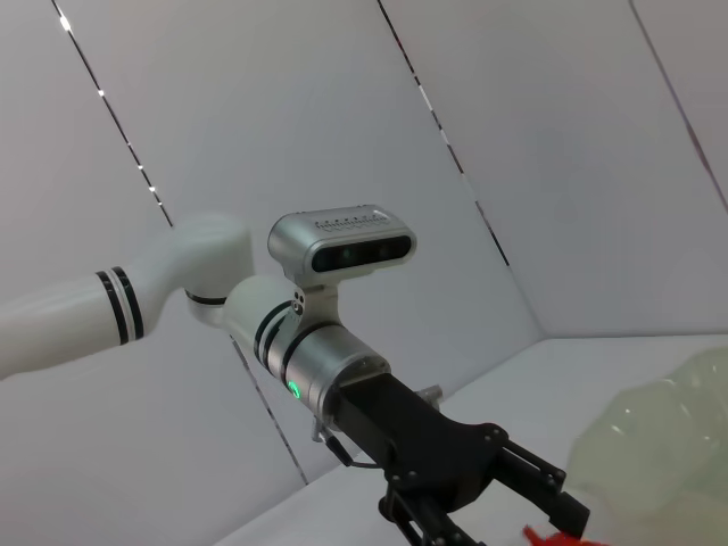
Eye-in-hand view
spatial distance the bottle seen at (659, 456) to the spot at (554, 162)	42.0 centimetres
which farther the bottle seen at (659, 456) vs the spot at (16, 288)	the spot at (16, 288)
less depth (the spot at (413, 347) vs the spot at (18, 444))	the spot at (18, 444)
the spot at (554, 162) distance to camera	82.2 centimetres
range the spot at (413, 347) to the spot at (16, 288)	51.4 centimetres
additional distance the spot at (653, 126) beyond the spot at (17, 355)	16.9 centimetres
